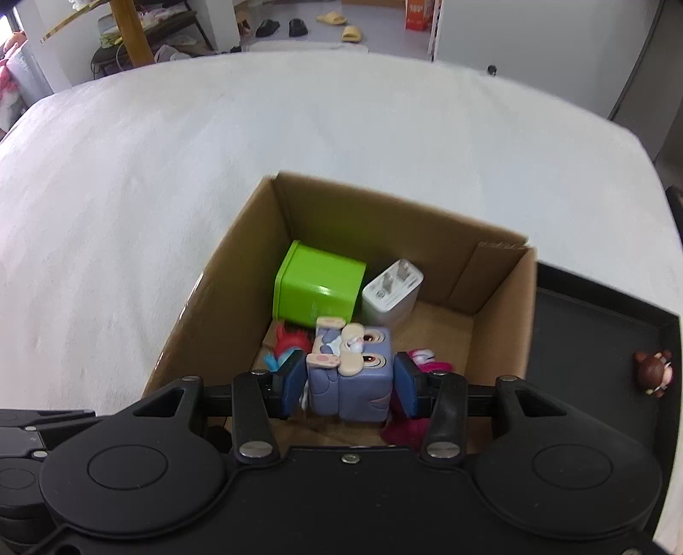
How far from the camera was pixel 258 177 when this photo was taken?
311mm

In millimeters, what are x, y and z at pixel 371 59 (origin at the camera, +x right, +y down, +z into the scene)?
(33, -370, 435)

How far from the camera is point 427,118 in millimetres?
358

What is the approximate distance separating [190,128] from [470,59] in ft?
4.351

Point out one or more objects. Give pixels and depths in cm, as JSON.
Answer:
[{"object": "black tray", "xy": [598, 325], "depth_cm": 22.6}, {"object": "white cloth", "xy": [214, 150], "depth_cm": 33.8}, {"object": "open box", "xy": [504, 308], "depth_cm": 16.6}, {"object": "purple-blue cube toy", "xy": [350, 384], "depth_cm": 12.4}, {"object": "white plug charger", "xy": [393, 290], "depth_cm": 18.9}, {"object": "lime-green tin", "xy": [318, 286], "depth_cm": 18.6}]

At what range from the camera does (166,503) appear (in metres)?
0.037

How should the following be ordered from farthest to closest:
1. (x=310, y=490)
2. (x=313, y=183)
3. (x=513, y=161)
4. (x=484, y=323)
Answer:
1. (x=513, y=161)
2. (x=484, y=323)
3. (x=313, y=183)
4. (x=310, y=490)

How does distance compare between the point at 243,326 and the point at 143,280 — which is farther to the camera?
the point at 143,280

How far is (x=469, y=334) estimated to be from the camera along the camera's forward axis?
21.8 cm

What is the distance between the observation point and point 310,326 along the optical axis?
0.200 m

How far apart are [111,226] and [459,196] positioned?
1.276ft

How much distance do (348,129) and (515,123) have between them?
23.3cm

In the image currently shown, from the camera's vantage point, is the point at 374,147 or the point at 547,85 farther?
the point at 547,85

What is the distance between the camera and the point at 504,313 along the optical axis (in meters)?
0.163

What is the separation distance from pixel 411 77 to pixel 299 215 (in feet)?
1.202

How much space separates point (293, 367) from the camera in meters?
0.112

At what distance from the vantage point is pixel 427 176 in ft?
1.019

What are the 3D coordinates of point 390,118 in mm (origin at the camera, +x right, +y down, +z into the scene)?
(48, -204, 356)
